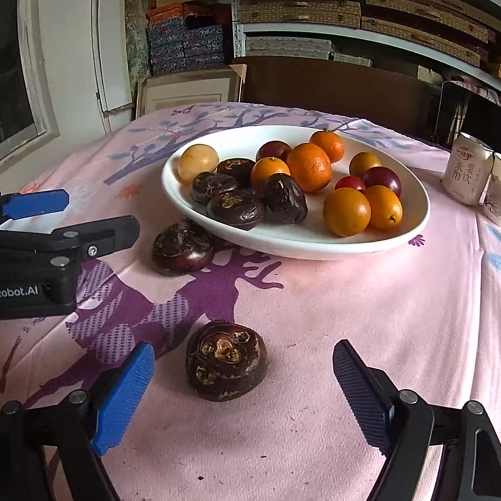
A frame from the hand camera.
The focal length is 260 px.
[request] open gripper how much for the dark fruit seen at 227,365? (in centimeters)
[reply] Best guess: 4 centimeters.
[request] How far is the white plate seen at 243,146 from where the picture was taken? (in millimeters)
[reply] Depth: 303 millimeters.
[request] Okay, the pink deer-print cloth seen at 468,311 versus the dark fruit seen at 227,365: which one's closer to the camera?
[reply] It looks like the dark fruit is nearer.
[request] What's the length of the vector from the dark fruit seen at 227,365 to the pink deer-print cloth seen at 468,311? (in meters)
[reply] ~0.18 meters
